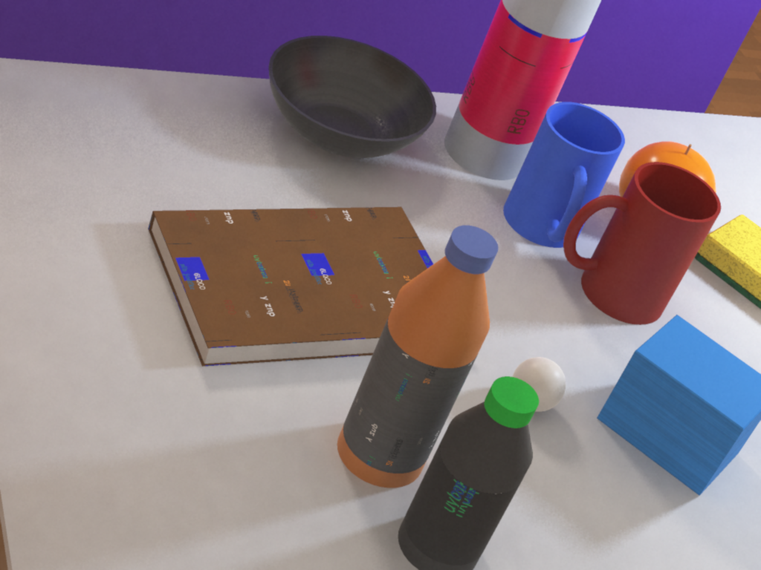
1. depth from camera for the bottle at pixel (x=470, y=480)
A rough figure will do. Tell me briefly.
Estimated at 92 centimeters.
2. How much farther from the viewer is pixel (x=746, y=200) than the mug at pixel (x=562, y=171)? A rough figure will do. Tell me briefly.
The gap is 20 centimeters.
3. Is the distance from the camera to pixel (x=298, y=58) smaller than the distance from the camera to the ball at pixel (x=543, y=381)? (Y/N)
N
4. I want to know how far pixel (x=258, y=140) is from the camera. A rough figure will do. Tell me briefly.
The camera is 127 centimeters from pixel (x=258, y=140).
5. Give me the depth of pixel (x=48, y=261). A rough figure will do. Tell me briefly.
It's roughly 109 centimeters from the lens.
6. Say the depth of pixel (x=656, y=313). A rough figure will do. Tell me briefly.
It's 124 centimeters away.
